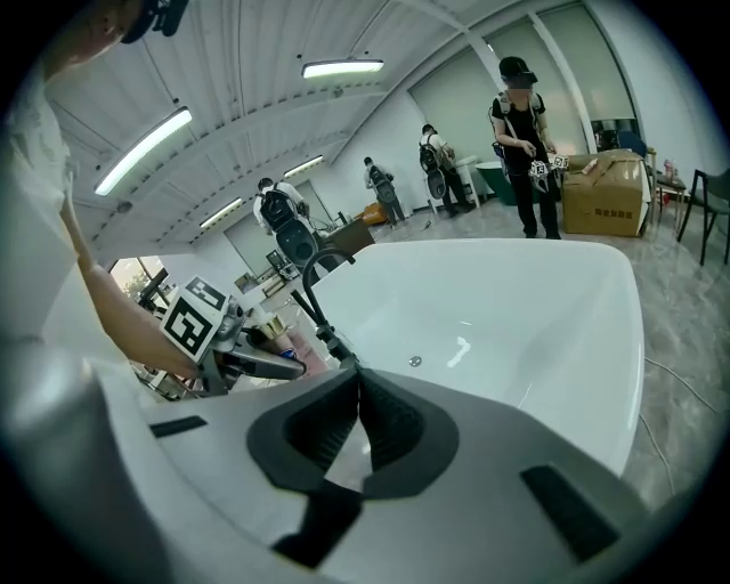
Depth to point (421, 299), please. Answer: 1.13 meters
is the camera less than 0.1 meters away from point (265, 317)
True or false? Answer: false
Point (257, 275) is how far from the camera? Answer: 4.54 meters
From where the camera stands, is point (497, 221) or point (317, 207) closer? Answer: point (497, 221)
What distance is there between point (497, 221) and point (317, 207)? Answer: 4.47 meters
